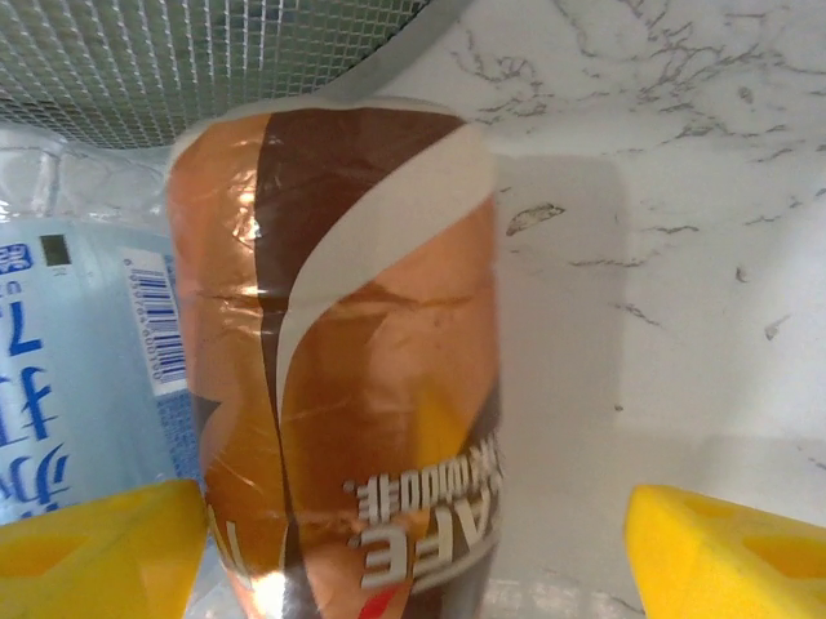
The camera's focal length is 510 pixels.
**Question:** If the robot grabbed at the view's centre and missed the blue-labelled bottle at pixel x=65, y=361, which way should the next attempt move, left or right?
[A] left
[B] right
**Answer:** [A]

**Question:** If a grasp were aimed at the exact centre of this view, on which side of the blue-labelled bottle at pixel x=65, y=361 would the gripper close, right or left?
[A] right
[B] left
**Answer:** [A]

